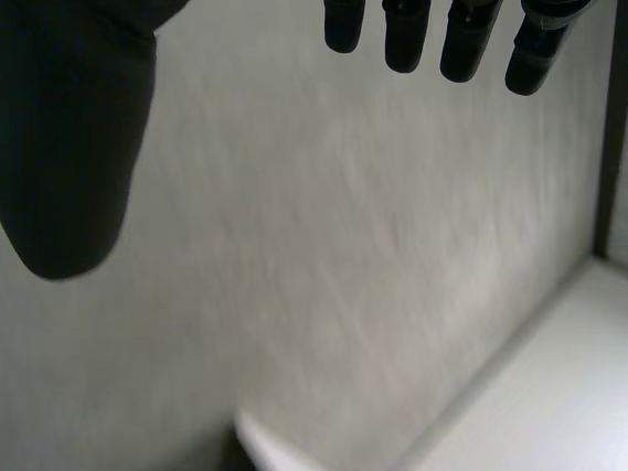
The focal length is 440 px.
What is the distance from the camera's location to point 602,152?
64.63 inches

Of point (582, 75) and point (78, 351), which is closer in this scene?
point (78, 351)

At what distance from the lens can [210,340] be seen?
36.61 inches

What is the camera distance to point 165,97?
0.664 m

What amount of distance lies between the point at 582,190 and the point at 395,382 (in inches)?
41.79

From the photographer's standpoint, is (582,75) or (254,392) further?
(582,75)

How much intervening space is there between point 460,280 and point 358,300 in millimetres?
467

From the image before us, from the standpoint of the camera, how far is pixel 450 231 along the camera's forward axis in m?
1.283

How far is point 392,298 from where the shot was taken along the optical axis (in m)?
1.258

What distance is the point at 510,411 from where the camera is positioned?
5.569 feet

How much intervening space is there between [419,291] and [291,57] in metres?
0.836

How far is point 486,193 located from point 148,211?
986 millimetres

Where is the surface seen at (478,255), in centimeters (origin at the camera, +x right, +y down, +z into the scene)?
(54.9, 6.6, 144.2)

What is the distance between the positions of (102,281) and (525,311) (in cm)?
176.8

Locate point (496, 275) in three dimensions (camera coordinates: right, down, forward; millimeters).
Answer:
(667, 146, 1580)

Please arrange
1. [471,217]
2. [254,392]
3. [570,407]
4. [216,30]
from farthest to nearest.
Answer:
1. [570,407]
2. [471,217]
3. [254,392]
4. [216,30]

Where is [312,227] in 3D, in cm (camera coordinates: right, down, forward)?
(-0.2, -1.7, 96.0)

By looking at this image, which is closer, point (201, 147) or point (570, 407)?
point (201, 147)

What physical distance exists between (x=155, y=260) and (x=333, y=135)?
0.421 meters

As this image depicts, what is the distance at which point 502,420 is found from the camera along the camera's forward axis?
66.35 inches

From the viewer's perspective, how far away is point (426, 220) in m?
1.189

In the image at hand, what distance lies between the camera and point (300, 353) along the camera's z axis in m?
1.124

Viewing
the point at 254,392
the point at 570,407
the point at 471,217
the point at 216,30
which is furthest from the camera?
the point at 570,407
